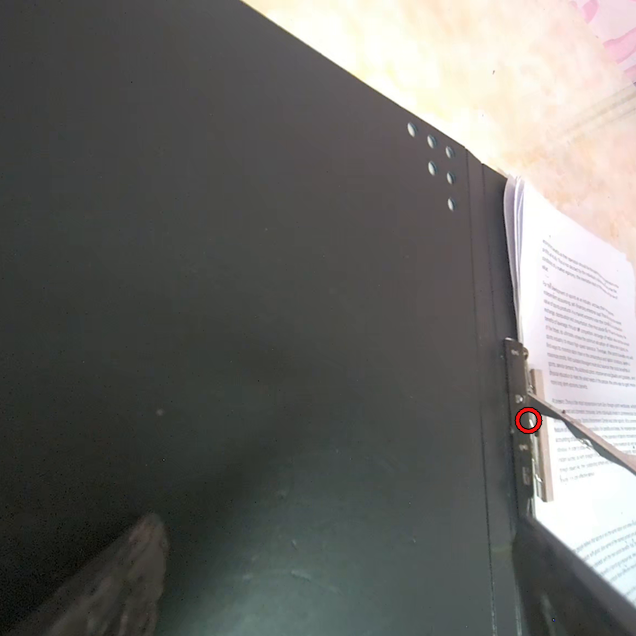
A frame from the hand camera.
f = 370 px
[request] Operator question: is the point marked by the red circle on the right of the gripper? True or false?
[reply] True.
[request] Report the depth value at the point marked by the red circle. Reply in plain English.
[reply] That's 212 millimeters.
